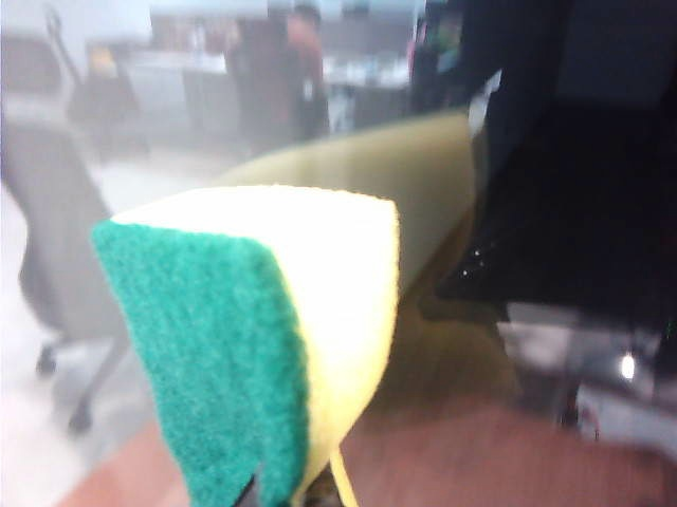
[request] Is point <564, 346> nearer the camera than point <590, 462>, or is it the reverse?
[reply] Point <590, 462>
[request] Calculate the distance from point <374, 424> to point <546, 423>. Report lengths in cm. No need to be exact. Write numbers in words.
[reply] Twenty-six centimetres
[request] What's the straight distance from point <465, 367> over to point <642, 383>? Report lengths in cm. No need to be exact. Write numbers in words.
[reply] Twenty-seven centimetres
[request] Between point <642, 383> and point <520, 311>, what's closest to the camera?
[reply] Point <642, 383>
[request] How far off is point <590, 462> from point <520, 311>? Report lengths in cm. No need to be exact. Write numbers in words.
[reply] Thirty-two centimetres
